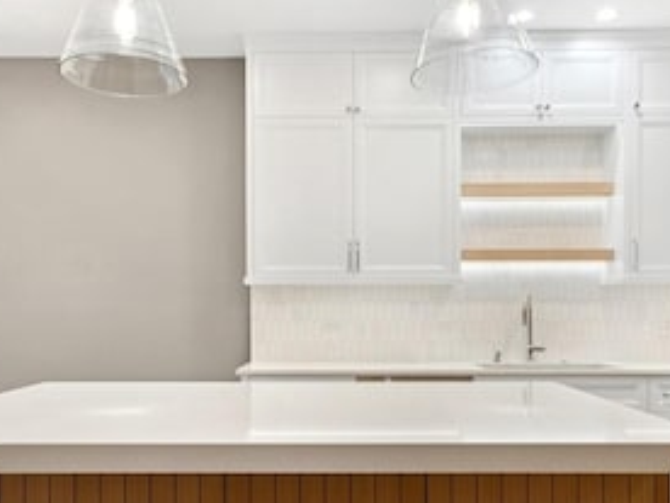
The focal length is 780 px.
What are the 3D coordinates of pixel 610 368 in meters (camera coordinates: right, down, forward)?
(1.47, 0.63, 4.08)

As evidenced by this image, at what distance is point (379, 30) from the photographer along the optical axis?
15.0 ft

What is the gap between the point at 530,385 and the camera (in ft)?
8.53

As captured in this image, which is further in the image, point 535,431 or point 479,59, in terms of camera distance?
point 479,59

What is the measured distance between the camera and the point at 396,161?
14.8 feet

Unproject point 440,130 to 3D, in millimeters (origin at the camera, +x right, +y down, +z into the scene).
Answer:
(604, -676, 4509)

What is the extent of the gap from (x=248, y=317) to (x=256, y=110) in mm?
1274

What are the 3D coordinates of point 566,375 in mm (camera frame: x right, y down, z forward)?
(1222, 657, 4025)

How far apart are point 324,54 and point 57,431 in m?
3.36

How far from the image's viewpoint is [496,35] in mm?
2110

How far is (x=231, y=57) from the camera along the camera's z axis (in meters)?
5.06

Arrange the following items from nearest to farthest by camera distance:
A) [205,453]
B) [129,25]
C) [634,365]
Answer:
[205,453], [129,25], [634,365]

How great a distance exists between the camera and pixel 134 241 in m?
5.02

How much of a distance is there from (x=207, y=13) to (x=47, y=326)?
2.20m

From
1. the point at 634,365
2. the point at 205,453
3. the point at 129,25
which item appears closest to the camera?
the point at 205,453

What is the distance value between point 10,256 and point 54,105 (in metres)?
1.00

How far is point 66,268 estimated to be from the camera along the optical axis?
503 cm

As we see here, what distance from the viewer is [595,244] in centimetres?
469

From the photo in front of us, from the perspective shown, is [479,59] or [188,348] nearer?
[479,59]

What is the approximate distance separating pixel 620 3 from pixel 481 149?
3.55 ft

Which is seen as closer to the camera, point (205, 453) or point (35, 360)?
point (205, 453)

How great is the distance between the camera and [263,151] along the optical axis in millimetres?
4519

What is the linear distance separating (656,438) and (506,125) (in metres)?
3.26
